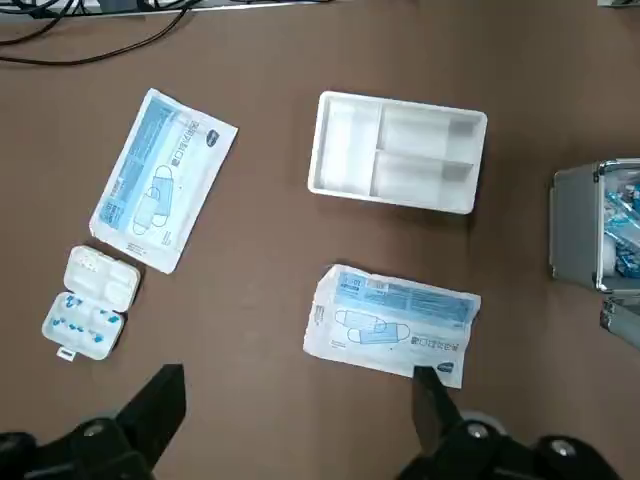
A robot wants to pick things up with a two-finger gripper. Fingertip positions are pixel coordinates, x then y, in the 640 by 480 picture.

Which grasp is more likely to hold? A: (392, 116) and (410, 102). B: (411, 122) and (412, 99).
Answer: B

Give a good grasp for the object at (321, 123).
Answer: [[399, 120], [403, 98]]

